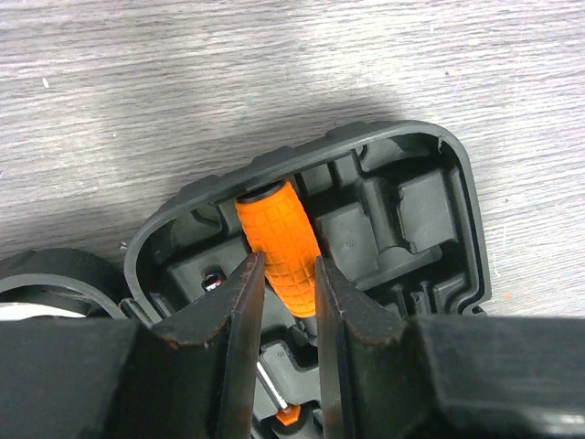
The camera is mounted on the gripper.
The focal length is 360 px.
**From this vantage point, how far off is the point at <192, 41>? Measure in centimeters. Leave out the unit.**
13.3

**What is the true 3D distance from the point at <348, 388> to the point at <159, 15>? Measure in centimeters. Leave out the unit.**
13.5

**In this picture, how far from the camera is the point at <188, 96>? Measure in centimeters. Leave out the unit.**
14.2

